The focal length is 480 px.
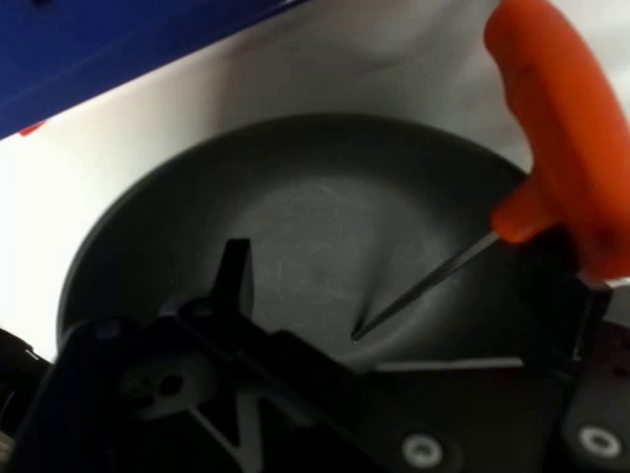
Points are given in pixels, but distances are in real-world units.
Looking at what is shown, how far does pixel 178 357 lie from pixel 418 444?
60 millimetres

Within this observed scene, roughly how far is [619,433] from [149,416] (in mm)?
76

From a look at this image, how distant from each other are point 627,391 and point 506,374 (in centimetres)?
2.1

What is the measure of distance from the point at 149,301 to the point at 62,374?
0.101m

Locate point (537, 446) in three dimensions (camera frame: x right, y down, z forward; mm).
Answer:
(35, 33, 75)

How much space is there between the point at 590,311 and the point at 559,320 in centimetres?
1.5

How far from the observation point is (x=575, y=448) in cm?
7.0

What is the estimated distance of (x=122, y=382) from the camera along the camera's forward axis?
88 millimetres

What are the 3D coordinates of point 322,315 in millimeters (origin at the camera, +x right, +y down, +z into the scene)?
(4, 37, 223)

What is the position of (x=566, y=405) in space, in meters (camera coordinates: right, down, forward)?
(0.039, 0.026, 0.074)

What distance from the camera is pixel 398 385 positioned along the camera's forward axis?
0.078 meters

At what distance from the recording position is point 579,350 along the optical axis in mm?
132

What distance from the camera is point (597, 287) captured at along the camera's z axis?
0.126m

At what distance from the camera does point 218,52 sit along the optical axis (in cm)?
16.3

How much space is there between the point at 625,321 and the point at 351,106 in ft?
0.339

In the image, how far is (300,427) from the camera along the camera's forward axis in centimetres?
8.2

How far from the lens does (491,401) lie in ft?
0.278

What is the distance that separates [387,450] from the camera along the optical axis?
0.070 m
